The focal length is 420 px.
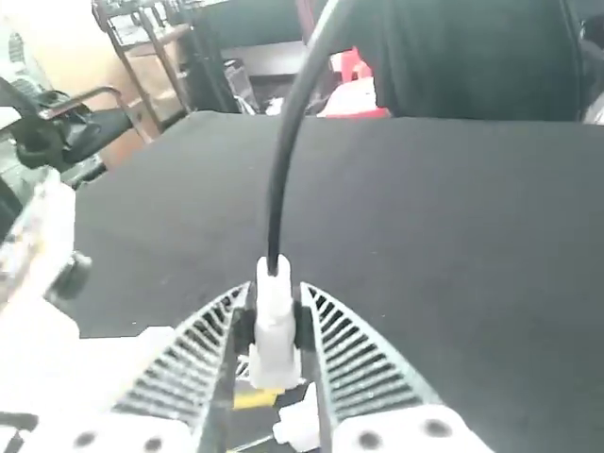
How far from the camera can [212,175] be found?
19.39 inches

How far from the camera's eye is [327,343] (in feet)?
0.326

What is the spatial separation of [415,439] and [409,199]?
303 mm

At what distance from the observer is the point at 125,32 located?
6.095 feet

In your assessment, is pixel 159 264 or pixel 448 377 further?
pixel 159 264

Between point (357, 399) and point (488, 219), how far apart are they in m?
0.272

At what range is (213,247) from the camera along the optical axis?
0.397 m

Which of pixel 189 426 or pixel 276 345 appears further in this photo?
pixel 276 345

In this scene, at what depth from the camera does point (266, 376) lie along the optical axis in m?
0.122

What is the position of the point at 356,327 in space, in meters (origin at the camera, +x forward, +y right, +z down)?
(0.105, 0.011, 0.025)

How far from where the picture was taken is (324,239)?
1.182 ft

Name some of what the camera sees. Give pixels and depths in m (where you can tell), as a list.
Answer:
- small white two-prong plug (273, 334): 0.117 m
- thin black cable (292, 142)

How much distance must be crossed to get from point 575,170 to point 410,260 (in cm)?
15.0

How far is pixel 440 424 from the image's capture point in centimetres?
7.9

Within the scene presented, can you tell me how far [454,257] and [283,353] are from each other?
0.720 feet

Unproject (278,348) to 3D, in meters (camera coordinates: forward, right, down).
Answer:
(0.119, -0.009, 0.034)

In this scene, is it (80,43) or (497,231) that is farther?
(80,43)

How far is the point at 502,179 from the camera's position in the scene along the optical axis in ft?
1.146
